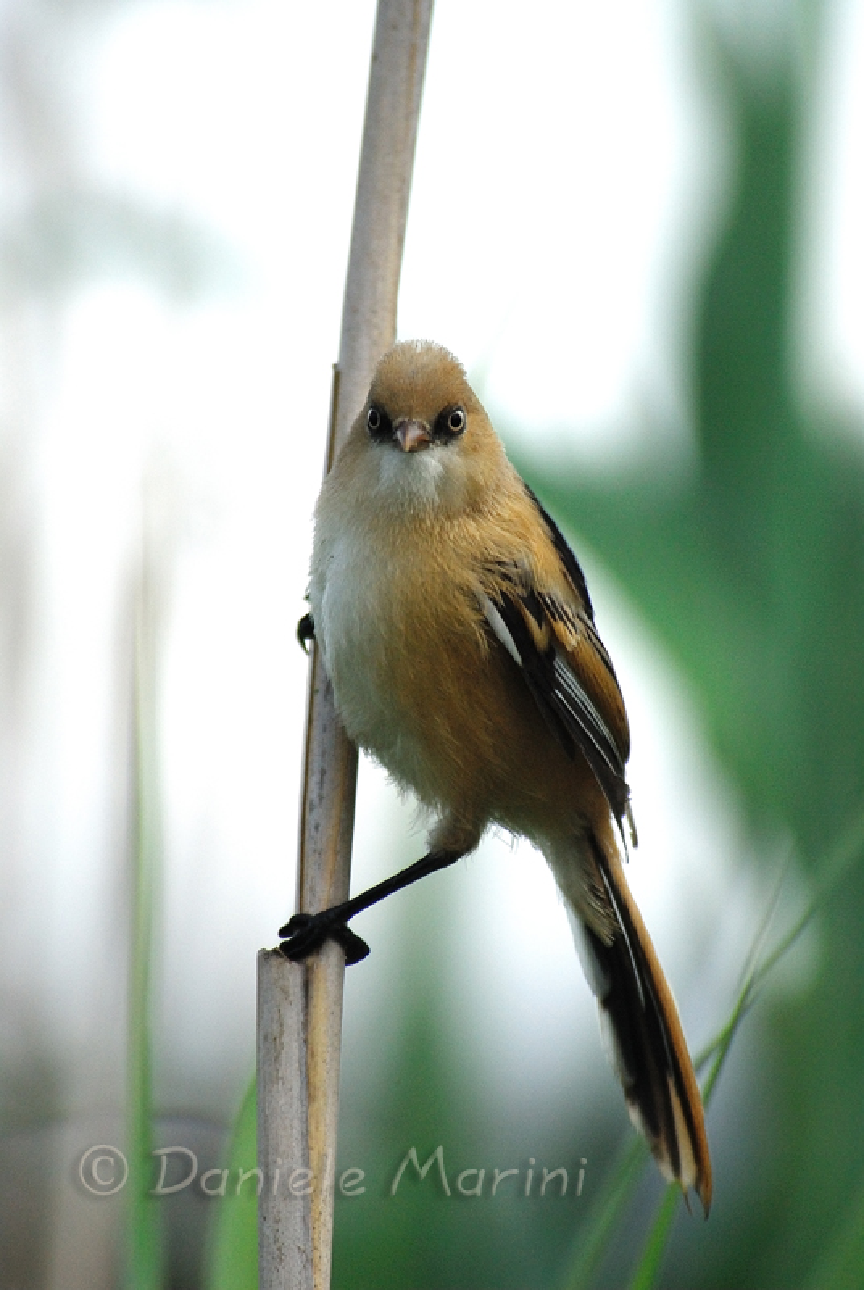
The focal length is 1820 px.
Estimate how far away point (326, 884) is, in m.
0.24
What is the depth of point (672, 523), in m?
0.25
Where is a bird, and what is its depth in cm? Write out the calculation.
Location: (487, 702)
Edges: (378, 366), (706, 1211)
Apparent size = √((706 − 378)² + (1211 − 366)²) = 906 px
Physical size ≈ 13.5 cm
Depth = focal length × physical size / apparent size = 1820 × 13.5 / 906 = 27.1 cm
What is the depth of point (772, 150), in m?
0.25
